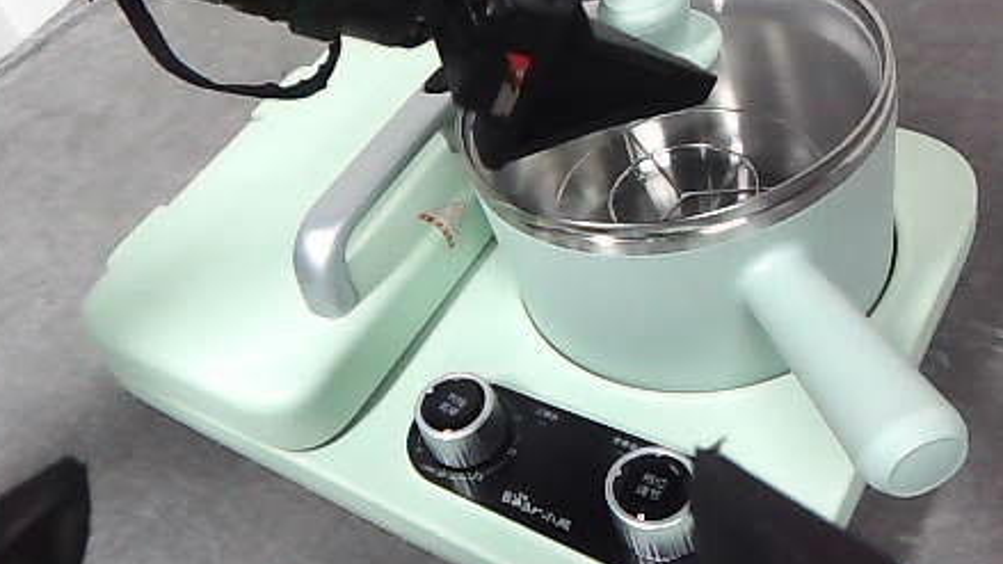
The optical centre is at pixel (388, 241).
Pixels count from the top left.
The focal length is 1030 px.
Question: Identify the knob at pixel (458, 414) and give its position relative to the camera as x, y, z in cm, using the axes x forward, y left, z up.
Answer: (40.1, -2.7, -6.8)

